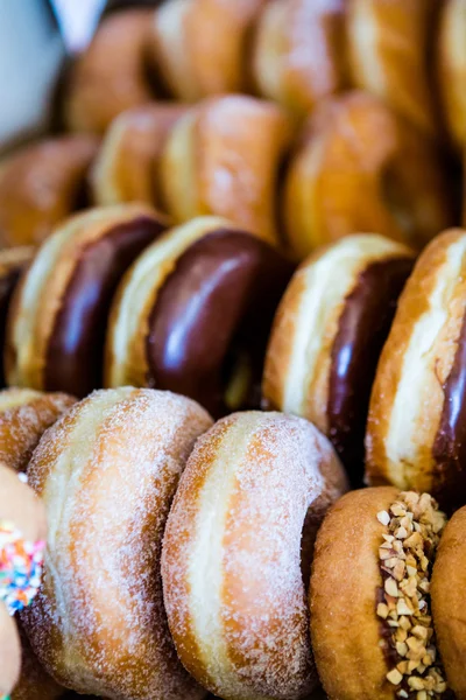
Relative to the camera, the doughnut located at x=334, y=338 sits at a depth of 39.2 cm.
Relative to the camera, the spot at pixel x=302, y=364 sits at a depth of 39.7 cm.
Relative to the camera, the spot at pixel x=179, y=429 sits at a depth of 36.8 cm.
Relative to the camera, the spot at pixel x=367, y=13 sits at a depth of 52.5 cm.
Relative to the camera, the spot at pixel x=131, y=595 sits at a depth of 33.9 cm.
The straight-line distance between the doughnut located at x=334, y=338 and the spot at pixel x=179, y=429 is 7.1 cm.
